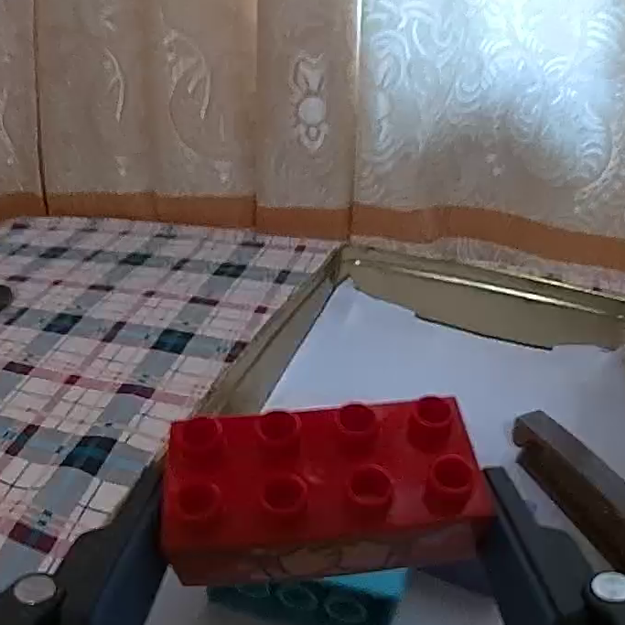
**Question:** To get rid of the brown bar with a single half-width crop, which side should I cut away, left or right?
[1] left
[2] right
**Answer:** 2

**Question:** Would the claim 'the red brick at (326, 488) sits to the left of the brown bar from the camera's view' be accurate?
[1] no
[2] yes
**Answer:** 2

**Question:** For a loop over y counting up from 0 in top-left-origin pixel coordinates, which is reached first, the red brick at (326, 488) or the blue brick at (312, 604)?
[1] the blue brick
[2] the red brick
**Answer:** 2

